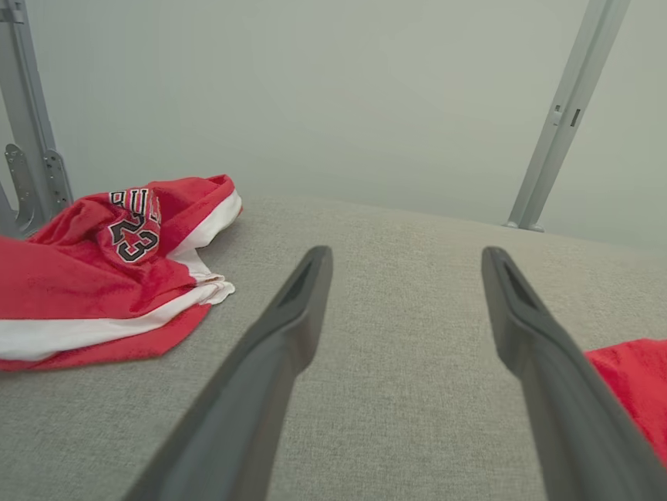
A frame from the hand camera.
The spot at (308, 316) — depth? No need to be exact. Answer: 8 centimetres
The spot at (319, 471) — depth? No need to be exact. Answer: 22 centimetres
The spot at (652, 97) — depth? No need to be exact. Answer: 63 centimetres
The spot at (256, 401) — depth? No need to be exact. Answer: 7 centimetres
